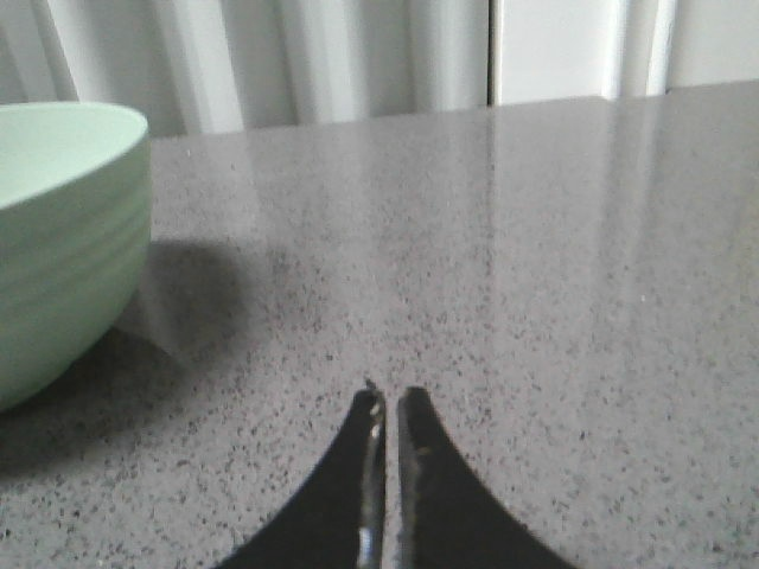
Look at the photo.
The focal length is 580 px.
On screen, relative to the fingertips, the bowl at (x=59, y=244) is higher.
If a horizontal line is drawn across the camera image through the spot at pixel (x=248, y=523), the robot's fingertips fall above it.
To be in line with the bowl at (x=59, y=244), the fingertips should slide 0.107 meters left.
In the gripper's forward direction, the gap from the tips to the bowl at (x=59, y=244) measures 0.088 meters.
